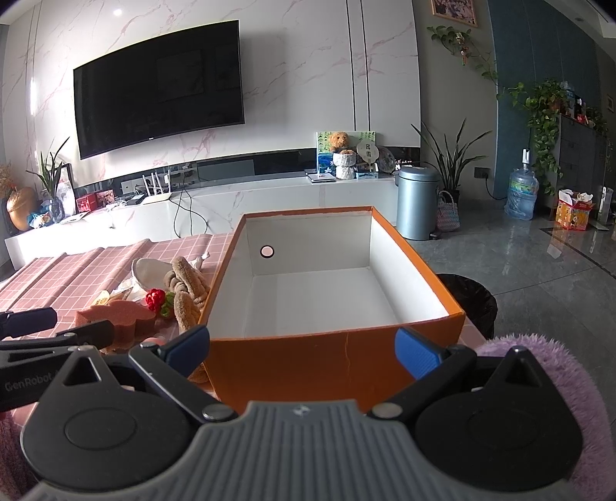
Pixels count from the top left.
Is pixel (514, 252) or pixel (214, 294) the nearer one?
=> pixel (214, 294)
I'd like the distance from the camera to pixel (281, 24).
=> 1.32 metres
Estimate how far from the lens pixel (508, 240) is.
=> 1.45 metres
